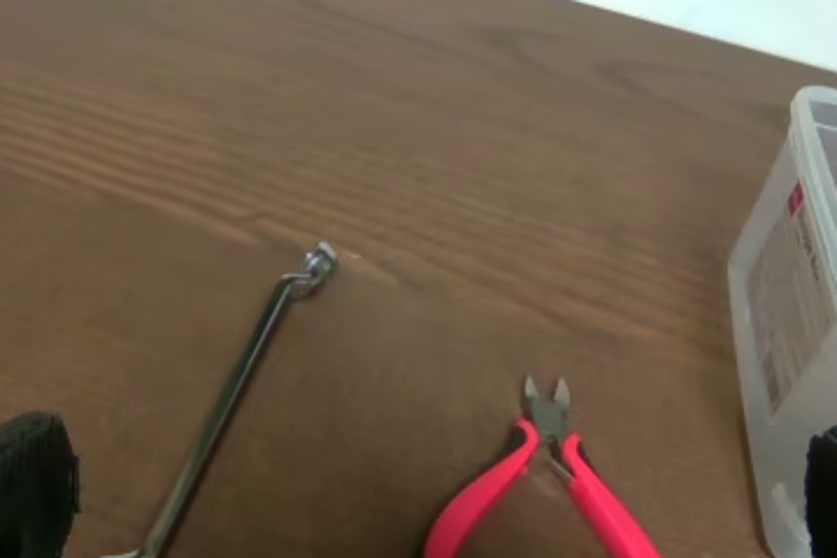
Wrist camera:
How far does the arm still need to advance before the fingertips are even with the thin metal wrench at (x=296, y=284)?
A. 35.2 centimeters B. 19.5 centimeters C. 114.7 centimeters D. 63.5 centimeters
B.
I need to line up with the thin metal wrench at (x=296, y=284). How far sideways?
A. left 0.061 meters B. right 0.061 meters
A.
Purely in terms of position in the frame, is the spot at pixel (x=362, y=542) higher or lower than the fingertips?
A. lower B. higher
A.
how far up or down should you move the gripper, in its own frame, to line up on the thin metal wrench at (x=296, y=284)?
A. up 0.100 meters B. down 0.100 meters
B.
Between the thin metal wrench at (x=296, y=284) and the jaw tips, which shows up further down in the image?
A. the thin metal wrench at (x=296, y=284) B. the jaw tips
B.
